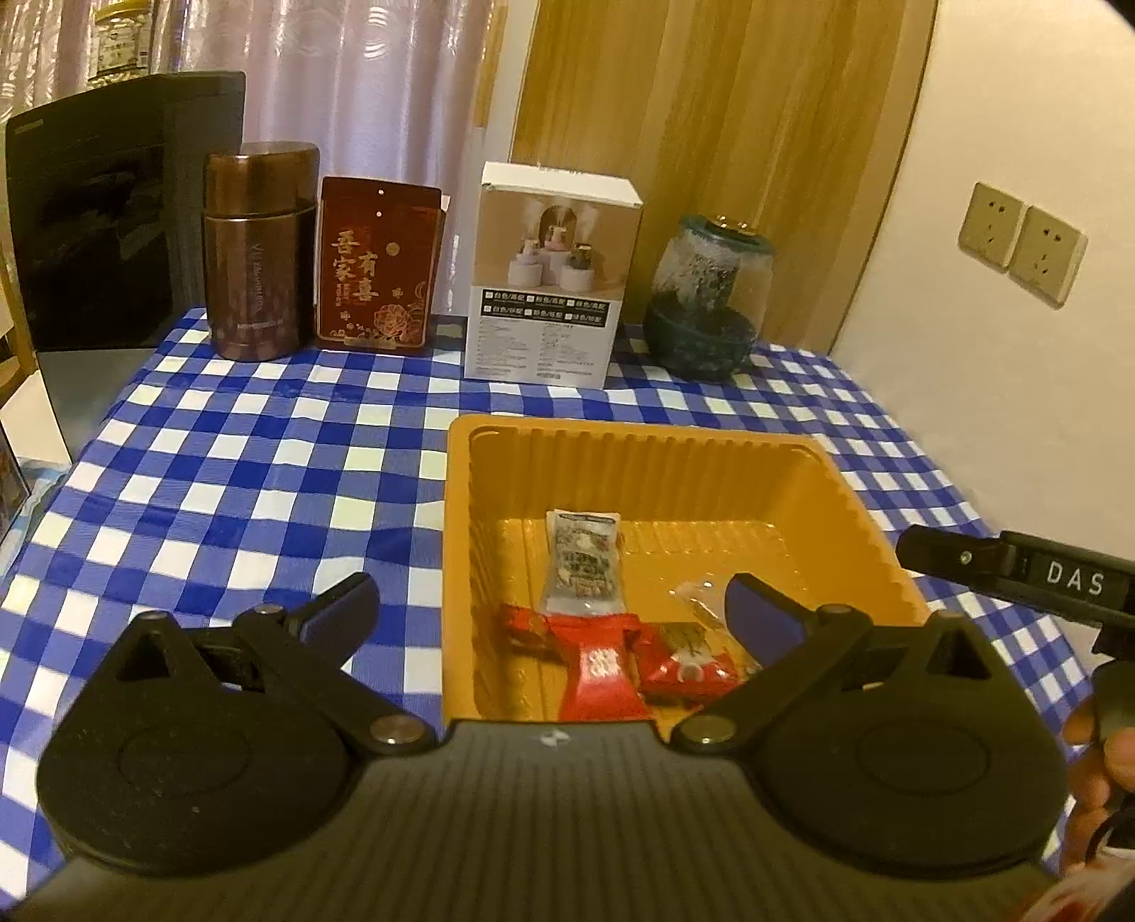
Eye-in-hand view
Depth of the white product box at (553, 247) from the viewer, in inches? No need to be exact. About 16 inches.
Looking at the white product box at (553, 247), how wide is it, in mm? 131 millimetres
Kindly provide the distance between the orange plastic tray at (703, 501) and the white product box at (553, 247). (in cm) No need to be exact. Around 24 centimetres.
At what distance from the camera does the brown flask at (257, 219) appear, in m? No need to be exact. Depth: 0.37 metres.
